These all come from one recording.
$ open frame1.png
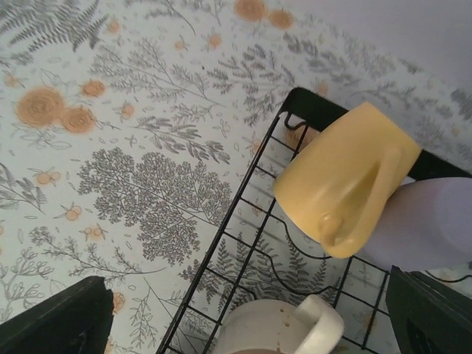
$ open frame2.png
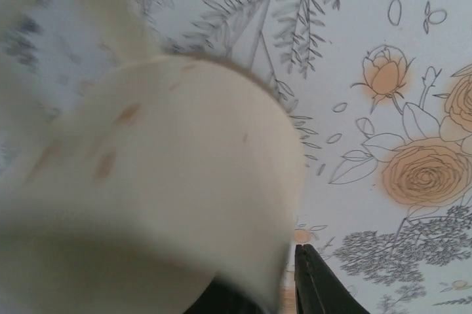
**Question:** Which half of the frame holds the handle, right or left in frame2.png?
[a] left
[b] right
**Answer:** a

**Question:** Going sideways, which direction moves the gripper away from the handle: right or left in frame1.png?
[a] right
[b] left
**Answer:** b

